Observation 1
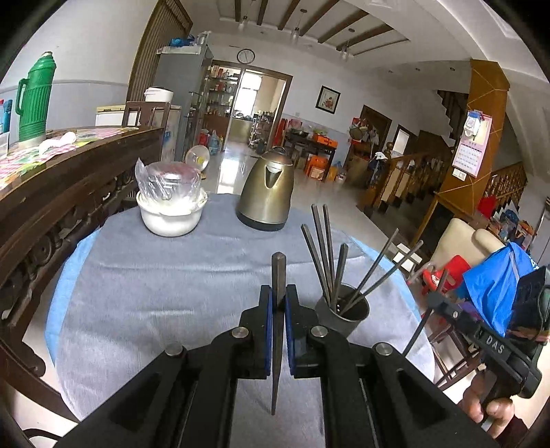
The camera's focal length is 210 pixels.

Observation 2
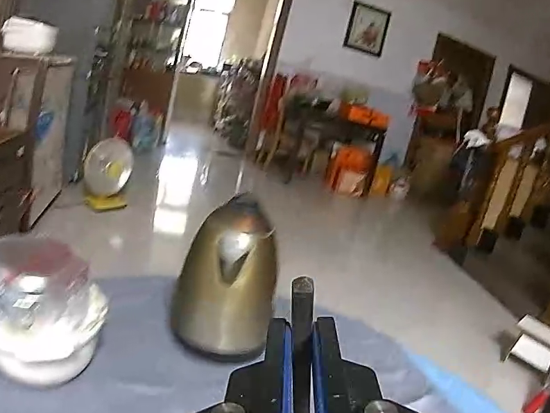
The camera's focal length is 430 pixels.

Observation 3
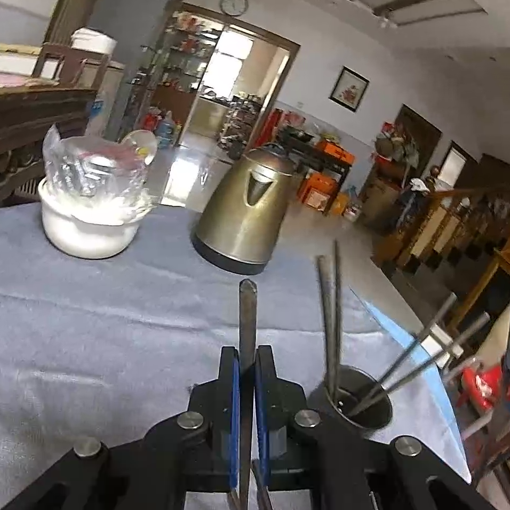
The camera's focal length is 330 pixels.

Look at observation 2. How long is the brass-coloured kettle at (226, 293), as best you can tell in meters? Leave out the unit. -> 0.236
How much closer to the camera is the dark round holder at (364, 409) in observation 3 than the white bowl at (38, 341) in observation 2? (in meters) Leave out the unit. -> 0.102
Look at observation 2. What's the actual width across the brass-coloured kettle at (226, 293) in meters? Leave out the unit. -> 0.132
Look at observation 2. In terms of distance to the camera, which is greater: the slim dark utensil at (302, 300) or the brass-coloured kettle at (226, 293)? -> brass-coloured kettle
